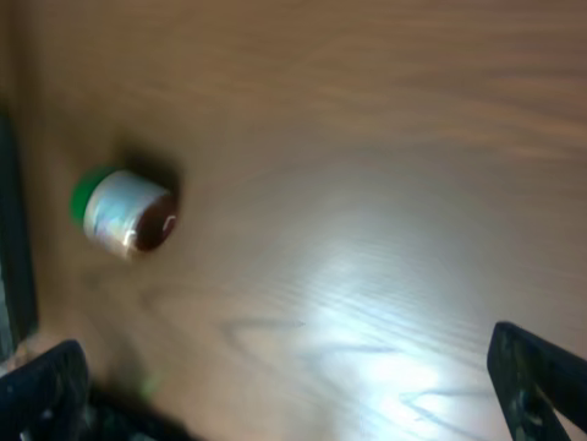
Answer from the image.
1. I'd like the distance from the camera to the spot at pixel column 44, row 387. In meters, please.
I'd say 0.073 meters.
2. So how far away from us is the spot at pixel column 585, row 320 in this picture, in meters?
The spot at pixel column 585, row 320 sits about 0.289 meters away.
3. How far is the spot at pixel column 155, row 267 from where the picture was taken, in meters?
Around 0.444 meters.
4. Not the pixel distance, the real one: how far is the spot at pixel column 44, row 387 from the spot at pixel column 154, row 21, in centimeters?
About 38.1 centimeters, straight-line.
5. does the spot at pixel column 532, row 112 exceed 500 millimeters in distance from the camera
No.
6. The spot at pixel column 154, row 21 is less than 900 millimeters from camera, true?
Yes.
